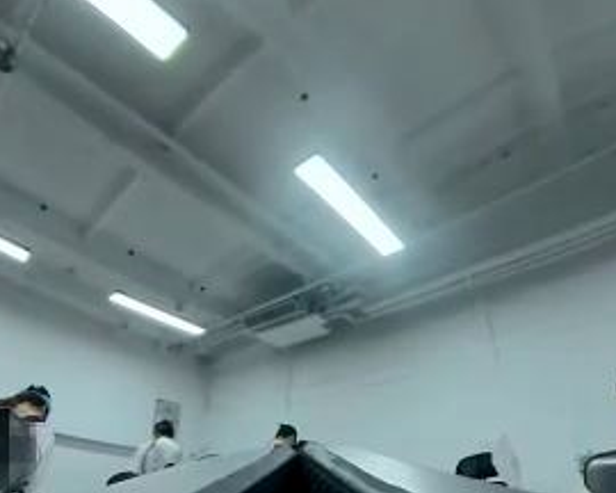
> So how far away from us is the spot at pixel (247, 37) in this picture?
2.23 metres.
> I want to know how far the spot at pixel (441, 49) is from the camera.
2.39 metres.
> Looking at this photo, is the spot at pixel (325, 320) farther from the camera than the spot at pixel (411, 26)? Write 1 for yes and 0 for no.
1
> the depth at the spot at pixel (414, 416)?
3.21 metres.
> closer one? the spot at pixel (199, 416) / the spot at pixel (156, 179)
The spot at pixel (156, 179).
> what is distance between the spot at pixel (247, 37) and the spot at pixel (325, 320)
2.91 metres.
> Can you measure the spot at pixel (414, 416) to the spot at pixel (156, 179)?
3.33 metres.
